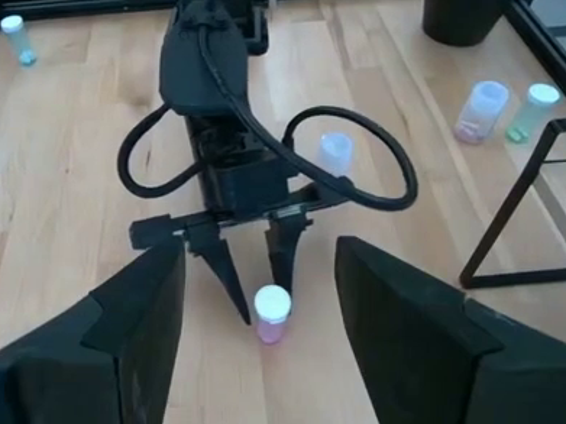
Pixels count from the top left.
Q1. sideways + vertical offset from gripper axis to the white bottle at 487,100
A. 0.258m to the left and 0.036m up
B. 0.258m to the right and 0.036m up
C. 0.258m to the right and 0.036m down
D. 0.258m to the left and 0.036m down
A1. C.

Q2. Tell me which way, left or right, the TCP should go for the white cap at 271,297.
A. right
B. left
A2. A.

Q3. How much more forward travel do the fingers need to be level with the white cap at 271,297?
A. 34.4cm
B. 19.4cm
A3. B.

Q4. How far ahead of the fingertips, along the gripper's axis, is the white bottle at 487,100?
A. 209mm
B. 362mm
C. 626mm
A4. B.

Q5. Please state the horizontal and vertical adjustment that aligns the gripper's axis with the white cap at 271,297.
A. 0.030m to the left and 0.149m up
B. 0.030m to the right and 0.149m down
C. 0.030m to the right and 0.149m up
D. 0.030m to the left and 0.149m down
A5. B.

